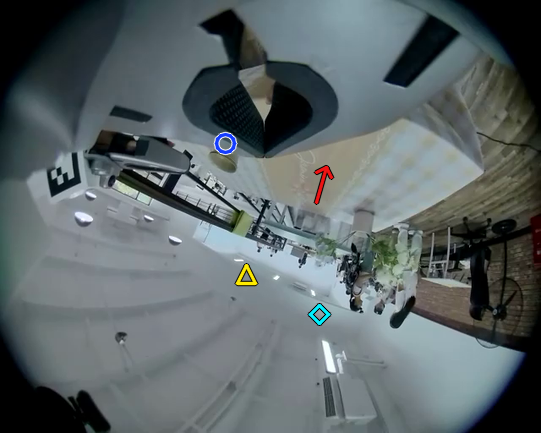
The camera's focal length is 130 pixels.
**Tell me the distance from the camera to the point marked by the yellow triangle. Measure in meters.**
4.086 m

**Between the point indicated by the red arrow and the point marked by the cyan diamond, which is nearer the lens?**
the point indicated by the red arrow

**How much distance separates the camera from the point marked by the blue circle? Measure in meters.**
0.080 m

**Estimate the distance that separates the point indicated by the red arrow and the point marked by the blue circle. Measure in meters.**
0.327 m

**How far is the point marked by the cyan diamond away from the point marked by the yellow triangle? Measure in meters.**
2.642 m

